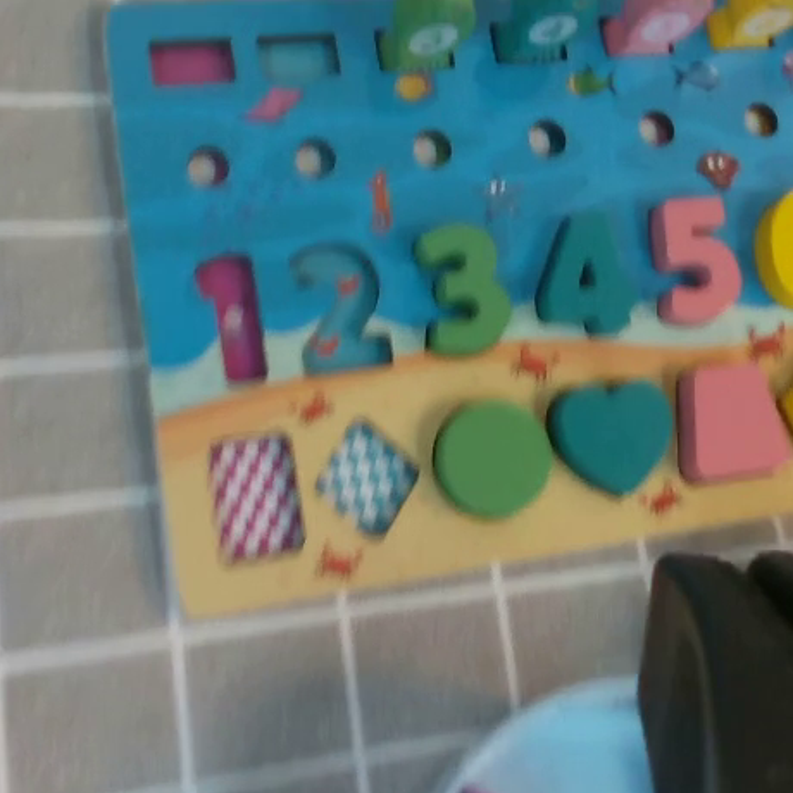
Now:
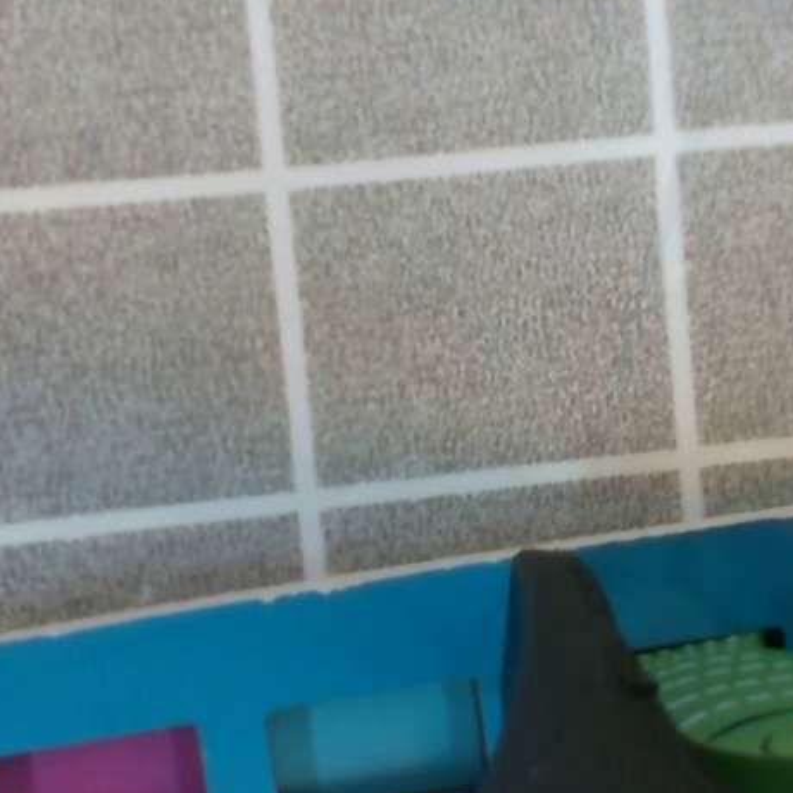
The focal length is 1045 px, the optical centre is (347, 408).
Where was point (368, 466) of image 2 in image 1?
out of view
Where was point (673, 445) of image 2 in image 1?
out of view
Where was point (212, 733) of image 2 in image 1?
[237, 42]
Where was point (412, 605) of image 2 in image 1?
[313, 4]
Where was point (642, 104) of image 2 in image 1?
out of view
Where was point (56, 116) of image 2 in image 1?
out of view
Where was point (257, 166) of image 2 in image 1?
out of view
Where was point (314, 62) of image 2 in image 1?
out of view
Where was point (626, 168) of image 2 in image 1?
out of view
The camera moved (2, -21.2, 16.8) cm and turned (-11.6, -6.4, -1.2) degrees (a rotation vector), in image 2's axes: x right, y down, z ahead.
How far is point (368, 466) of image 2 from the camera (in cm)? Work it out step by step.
In image 1: out of view, so can't triangulate
Depth: about 13.0 cm
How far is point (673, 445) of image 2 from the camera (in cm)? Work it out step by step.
In image 1: out of view, so can't triangulate
Depth: about 13.3 cm
